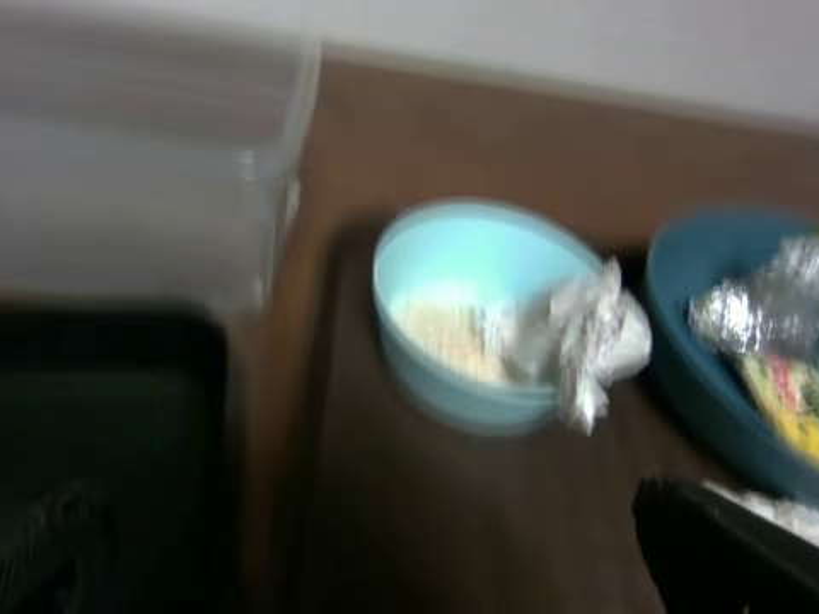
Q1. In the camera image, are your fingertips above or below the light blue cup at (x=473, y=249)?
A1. Below

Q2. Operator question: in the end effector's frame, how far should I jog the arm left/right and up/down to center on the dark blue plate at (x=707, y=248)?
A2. Right 21 cm / down 5 cm

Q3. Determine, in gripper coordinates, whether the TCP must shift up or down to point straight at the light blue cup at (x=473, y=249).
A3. Down

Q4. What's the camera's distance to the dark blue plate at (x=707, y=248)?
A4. 35 cm

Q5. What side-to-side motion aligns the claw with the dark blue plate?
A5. Right 21 cm

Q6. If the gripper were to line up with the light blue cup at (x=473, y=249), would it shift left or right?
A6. Right

